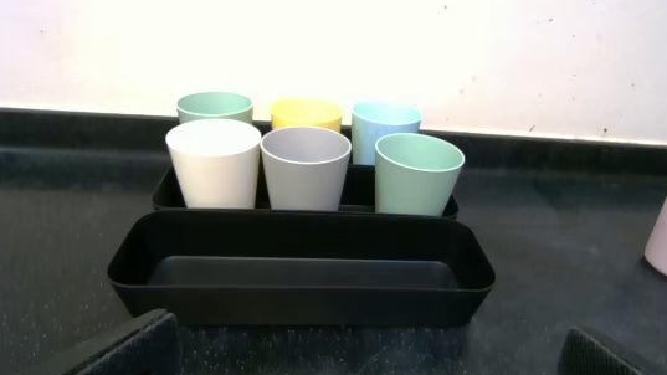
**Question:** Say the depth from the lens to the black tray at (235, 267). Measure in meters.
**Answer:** The black tray at (235, 267) sits about 0.341 m away.

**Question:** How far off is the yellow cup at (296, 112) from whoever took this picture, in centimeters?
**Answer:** Somewhere near 45.9 cm.

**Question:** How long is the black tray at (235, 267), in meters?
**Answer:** 0.270 m.

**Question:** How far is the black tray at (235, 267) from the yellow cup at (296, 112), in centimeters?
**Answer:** It comes to 20.5 cm.

